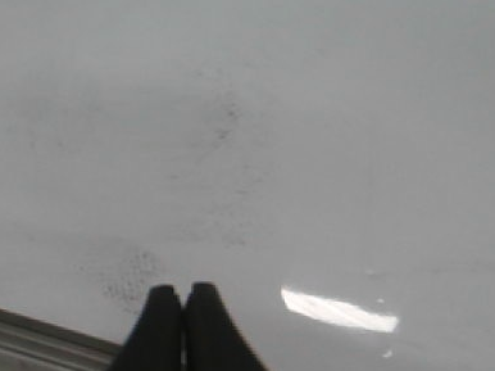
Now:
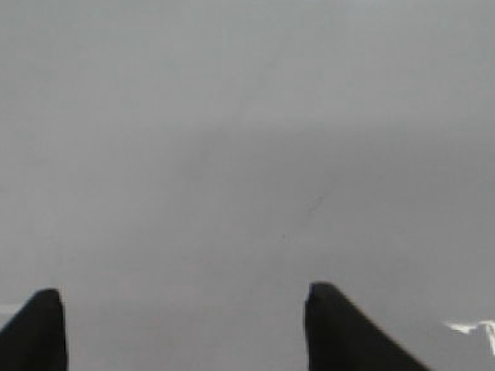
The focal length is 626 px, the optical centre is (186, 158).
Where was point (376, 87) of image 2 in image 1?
out of view
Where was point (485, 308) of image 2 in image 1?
[475, 19]
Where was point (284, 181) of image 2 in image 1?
out of view
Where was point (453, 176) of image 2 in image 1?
out of view
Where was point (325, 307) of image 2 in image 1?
on the gripper
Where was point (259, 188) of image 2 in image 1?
out of view
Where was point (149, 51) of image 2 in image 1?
out of view
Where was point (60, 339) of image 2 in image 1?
on the gripper
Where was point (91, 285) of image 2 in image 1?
out of view
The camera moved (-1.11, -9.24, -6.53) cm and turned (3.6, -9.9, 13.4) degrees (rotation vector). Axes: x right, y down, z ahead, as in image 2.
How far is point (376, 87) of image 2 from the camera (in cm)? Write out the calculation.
Match in image 1: out of view, so can't triangulate
Estimated depth: about 22.4 cm
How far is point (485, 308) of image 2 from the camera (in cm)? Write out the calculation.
Match in image 1: (475, 19)
Lens distortion: small
With the camera's turn undone = (475, 19) rotated by (-3.6, 9.9, -13.4) degrees = (571, -33)
Parallax in y = -33 - 308 = -341 px
Pixels from centre = -33 - 158 = -191 px
Depth = (focal length * move down - pixels from centre * move ahead) / parallax = (626 * (-9.24) - (-191) * (-6.53)) / (-341) = (-5784.24 - 1247.23) / (-341) = -7031.47 / (-341) = 20.6 cm
